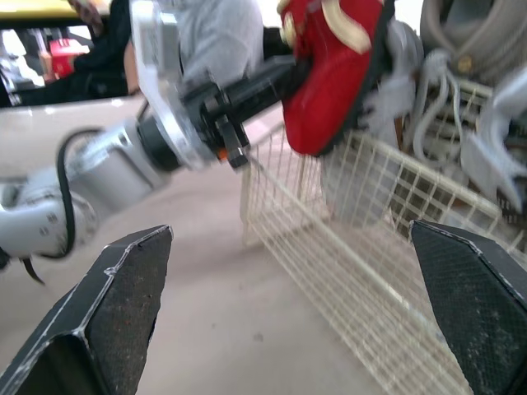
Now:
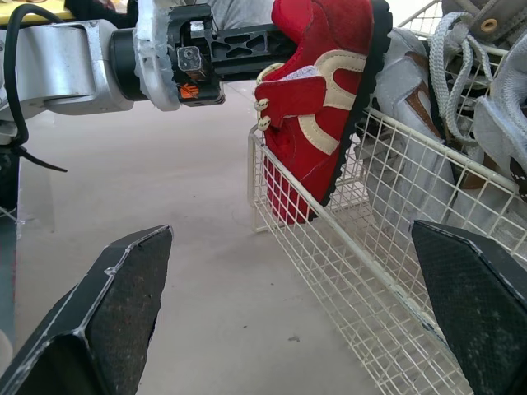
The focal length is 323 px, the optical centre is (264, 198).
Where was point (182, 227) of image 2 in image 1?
hidden
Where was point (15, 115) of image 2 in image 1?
moved
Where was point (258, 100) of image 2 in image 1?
moved
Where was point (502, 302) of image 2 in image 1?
on the gripper
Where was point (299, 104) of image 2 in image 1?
moved
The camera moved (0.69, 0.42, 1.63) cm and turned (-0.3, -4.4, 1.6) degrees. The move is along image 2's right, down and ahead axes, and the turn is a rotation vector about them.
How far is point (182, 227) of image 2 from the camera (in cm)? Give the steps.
Same point in image 1: hidden, so can't triangulate
Depth: about 33.8 cm
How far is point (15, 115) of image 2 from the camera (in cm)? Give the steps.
Same point in image 1: it moved, so can't triangulate
Depth: about 21.0 cm
